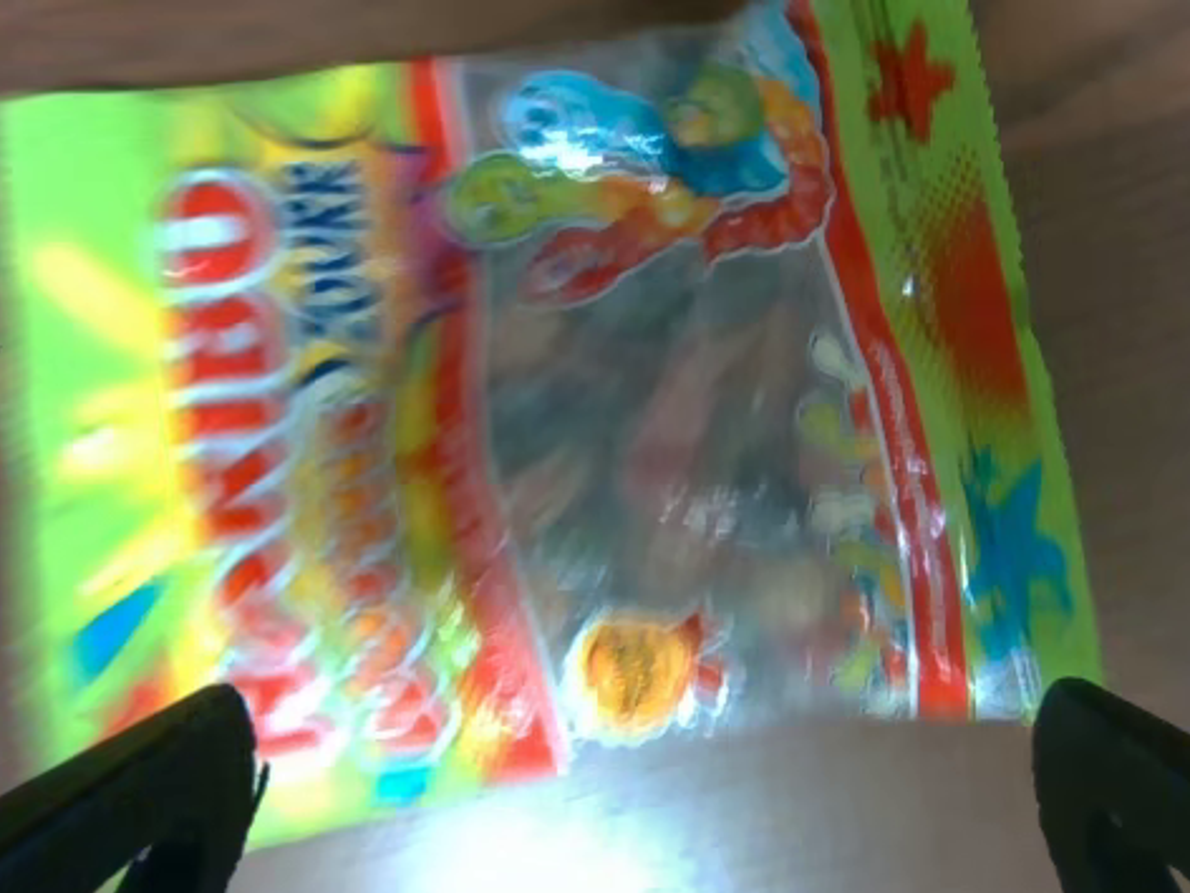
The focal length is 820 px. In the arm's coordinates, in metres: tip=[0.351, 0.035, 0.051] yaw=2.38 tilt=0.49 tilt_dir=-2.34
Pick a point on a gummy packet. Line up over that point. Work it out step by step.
Gummy packet: pixel (528, 425)
Spot straight below the gripper: (629, 664)
Error right in the picture ≈ -0.017 m
Error up in the picture ≈ 0.043 m
Picture right, in the arm's axes = (cos(yaw), sin(yaw)) = (cos(2.38), sin(2.38)) = (-0.724, 0.690)
Picture up, in the arm's axes = (-sin(yaw), cos(yaw)) = (-0.690, -0.724)
Move = error right × picture right + error up × picture up = -0.017 × (-0.724, 0.690) + 0.043 × (-0.690, -0.724) = (-0.017, -0.043) m
Goal = tip + move = (0.351, 0.035) + (-0.017, -0.043) = (0.334, -0.008) m
Distance to move = √((-0.017)² + (-0.043)²) = 0.046 m
Lined up before the move (within 0.02 m)? 0.046 ≥ 0.02, so no
